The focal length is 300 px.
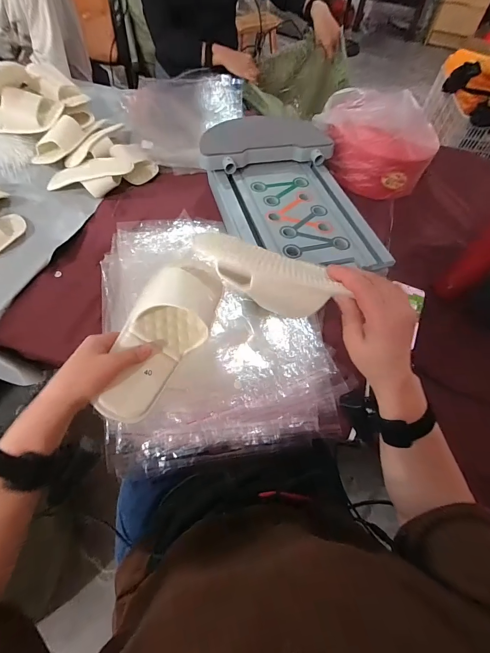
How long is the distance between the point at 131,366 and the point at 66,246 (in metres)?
0.463

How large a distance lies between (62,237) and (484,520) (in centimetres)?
88.9

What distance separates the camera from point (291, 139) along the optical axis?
763mm

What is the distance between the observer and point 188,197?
0.823 meters

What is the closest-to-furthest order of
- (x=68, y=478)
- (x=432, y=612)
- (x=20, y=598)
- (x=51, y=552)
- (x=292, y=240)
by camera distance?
(x=432, y=612) → (x=68, y=478) → (x=292, y=240) → (x=20, y=598) → (x=51, y=552)

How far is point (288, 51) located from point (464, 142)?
5.781ft

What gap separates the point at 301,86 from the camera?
120.5 centimetres

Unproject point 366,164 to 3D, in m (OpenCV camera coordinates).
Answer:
(0.304, -0.407, 0.765)

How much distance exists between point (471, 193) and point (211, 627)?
1.149 meters

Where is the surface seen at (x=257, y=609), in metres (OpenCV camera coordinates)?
(0.010, 0.222, 0.239)

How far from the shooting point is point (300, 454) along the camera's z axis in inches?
19.00

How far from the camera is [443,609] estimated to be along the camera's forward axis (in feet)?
0.766

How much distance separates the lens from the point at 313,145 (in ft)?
2.526

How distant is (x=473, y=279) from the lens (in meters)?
0.602

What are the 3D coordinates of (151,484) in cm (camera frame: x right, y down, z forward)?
(-16.3, 27.7, 53.4)

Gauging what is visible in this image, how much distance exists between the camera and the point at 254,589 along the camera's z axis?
10.05 inches

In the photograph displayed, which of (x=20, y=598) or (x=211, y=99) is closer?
(x=20, y=598)

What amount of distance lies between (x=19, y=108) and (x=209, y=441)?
999mm

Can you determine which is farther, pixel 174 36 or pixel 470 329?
pixel 174 36

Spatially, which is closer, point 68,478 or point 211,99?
point 68,478

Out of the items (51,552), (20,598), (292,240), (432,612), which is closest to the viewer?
(432,612)

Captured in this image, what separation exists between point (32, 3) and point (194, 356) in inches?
49.37

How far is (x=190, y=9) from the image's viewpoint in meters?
1.077
